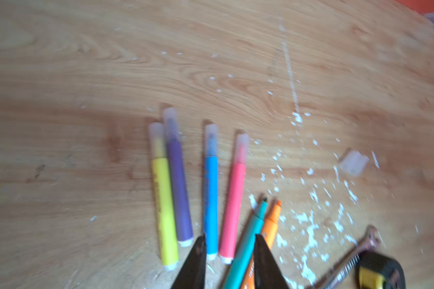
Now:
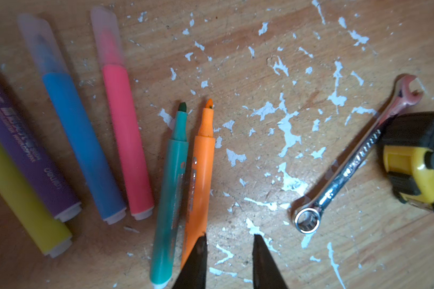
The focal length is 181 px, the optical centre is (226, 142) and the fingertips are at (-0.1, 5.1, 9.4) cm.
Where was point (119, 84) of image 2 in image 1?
[241, 174]
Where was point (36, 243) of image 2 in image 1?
[163, 257]
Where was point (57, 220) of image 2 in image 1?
[179, 244]
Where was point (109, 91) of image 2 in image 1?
[235, 176]
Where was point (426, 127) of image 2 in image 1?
[383, 263]
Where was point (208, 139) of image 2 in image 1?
[275, 224]
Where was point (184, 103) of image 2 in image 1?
[267, 197]
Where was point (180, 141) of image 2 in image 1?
[260, 219]
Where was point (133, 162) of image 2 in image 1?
[234, 222]
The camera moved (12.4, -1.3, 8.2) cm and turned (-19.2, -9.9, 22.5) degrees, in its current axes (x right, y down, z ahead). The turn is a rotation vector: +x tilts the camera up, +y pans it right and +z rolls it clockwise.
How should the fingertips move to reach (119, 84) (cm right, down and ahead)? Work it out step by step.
Same point in image 1: (241, 174)
Lens distortion: small
Without the rotation = (241, 174) rotated by (19.2, 9.9, -22.5) degrees = (272, 99)
Shift in x = 272 - 119 = 153 px
Pixels from centre = 272 - 226 = 46 px
Depth = (focal length · move right - pixels from centre · move ahead) / shift = (181 · 12.4 - 46 · 8.2) / 153 = (2244.4 - 377.2) / 153 = 1867.2 / 153 = 12.2 cm
Right of the camera ≈ -7.3 cm
Down from the camera ≈ -3.6 cm
Offset = (right, down, depth) - fingertips = (-7.3, -3.6, 12.2) - (-0.1, 5.1, 9.4) = (-7.2, -8.7, 2.8) cm
If I closed now, would that point be between the fingertips? no
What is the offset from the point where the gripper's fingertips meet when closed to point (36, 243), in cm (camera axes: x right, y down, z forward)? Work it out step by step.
Same point in image 1: (163, 257)
Lens distortion: small
Without the rotation = (163, 257) rotated by (19.2, 9.9, -22.5) degrees = (232, 191)
Shift in x = 232 - 36 = 196 px
Pixels from centre = 232 - 226 = 6 px
Depth = (focal length · move right - pixels from centre · move ahead) / shift = (181 · 12.4 - 6 · 8.2) / 196 = (2244.4 - 49.2) / 196 = 2195.2 / 196 = 11.2 cm
Right of the camera ≈ -11.8 cm
Down from the camera ≈ 5.9 cm
Offset = (right, down, depth) - fingertips = (-11.8, 5.9, 11.2) - (-0.1, 5.1, 9.4) = (-11.7, 0.8, 1.8) cm
If I closed now, would that point be between the fingertips? no
